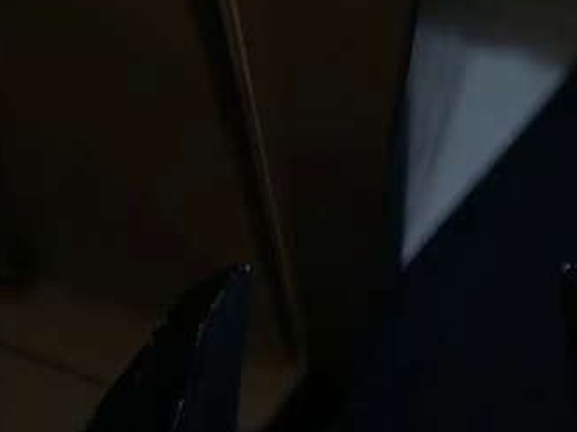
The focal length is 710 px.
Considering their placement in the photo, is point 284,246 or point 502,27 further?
point 502,27

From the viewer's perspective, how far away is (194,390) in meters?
0.081

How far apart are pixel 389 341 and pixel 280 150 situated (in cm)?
46.0

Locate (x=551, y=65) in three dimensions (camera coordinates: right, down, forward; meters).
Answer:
(0.328, -0.188, 0.850)

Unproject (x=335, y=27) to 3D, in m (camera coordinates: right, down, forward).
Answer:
(0.013, -0.052, 0.192)

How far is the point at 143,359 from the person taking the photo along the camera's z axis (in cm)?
8.6

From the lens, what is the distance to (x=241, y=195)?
0.338m

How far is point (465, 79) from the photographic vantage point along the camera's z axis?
0.851m

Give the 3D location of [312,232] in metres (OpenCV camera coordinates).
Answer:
(0.012, 0.008, 0.355)

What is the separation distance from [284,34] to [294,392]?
1.755 ft

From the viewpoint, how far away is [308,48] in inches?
8.11

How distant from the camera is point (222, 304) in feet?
0.321

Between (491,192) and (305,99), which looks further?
(491,192)

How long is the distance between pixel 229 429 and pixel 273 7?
0.129 m

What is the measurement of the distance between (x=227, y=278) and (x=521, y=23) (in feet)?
2.851

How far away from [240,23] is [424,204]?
0.595m

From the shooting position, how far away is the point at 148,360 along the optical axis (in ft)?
0.280

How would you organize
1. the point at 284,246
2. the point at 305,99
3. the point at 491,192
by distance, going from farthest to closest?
the point at 491,192
the point at 284,246
the point at 305,99

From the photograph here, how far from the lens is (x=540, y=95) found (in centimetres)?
83.4

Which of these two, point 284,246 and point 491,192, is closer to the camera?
point 284,246

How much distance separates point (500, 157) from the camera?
2.615 feet

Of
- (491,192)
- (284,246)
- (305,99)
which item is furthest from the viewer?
(491,192)

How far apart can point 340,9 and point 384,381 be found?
549mm
